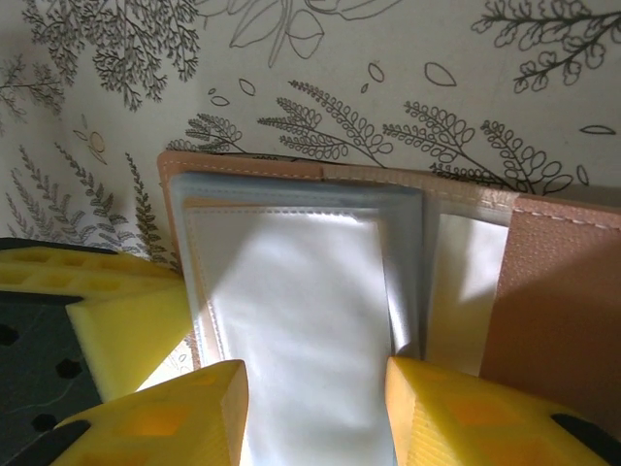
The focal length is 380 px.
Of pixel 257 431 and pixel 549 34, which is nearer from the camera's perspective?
pixel 549 34

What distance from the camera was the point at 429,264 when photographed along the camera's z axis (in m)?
0.09

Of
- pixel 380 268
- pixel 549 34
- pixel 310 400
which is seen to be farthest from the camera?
pixel 310 400

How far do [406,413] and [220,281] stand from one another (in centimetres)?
5.9

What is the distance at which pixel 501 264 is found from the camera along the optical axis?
0.250 ft

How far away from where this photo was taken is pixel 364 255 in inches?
3.37

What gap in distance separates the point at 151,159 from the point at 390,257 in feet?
0.28

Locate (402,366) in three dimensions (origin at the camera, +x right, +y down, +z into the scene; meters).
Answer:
(0.020, 0.030, 0.083)

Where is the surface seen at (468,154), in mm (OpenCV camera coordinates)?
(32, -16, 77)

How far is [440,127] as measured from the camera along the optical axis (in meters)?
0.08

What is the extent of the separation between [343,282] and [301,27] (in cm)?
5.9

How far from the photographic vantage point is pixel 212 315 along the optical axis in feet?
0.38

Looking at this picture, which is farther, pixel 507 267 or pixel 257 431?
pixel 257 431

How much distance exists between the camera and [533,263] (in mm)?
71

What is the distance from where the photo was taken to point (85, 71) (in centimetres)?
12.5

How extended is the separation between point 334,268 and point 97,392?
0.08 m

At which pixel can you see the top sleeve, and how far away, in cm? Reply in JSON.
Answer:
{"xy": [302, 300], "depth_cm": 9.7}

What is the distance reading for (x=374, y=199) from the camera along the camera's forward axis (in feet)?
0.27
